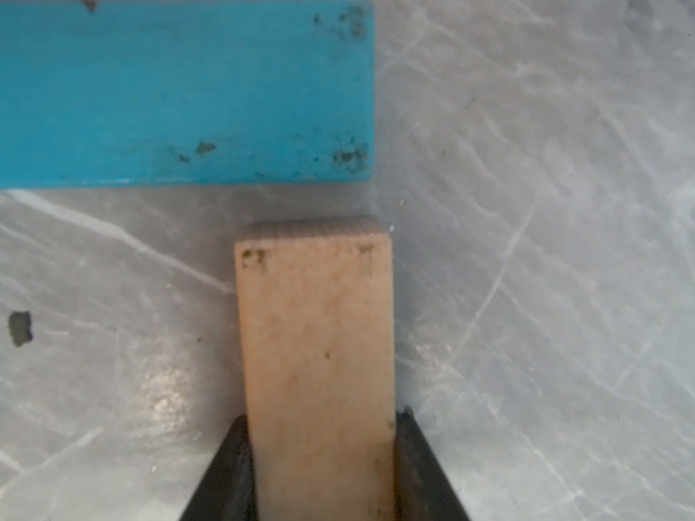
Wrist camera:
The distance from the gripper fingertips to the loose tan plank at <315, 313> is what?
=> about 3.6cm
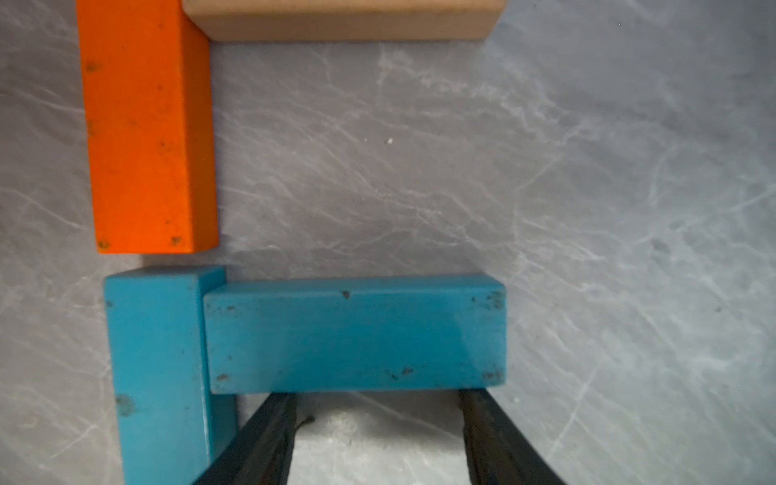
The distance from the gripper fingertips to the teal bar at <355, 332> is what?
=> about 2.9cm
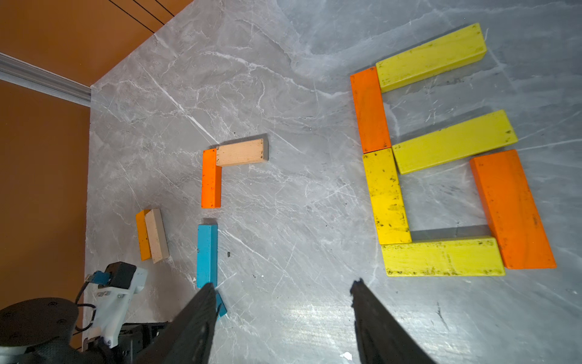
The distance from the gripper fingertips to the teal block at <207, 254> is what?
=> about 25.4cm
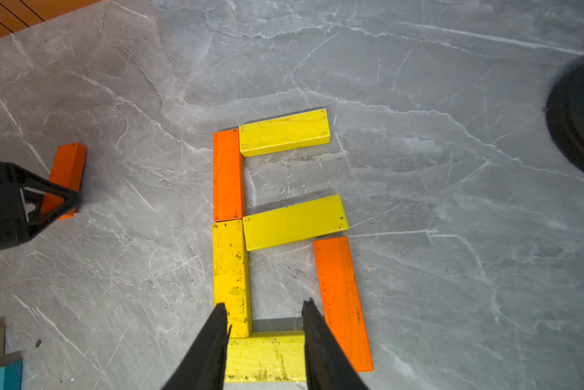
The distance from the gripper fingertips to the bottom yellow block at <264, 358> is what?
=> about 10.5cm
